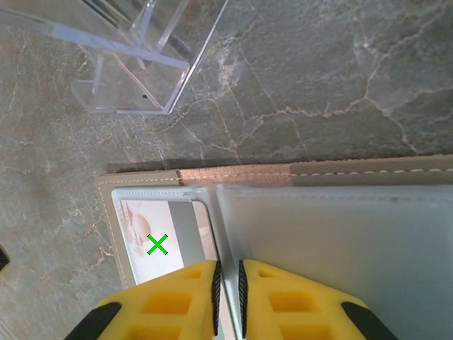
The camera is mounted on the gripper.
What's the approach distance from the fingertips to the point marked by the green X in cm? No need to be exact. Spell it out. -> Two centimetres.
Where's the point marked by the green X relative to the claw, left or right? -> Left.
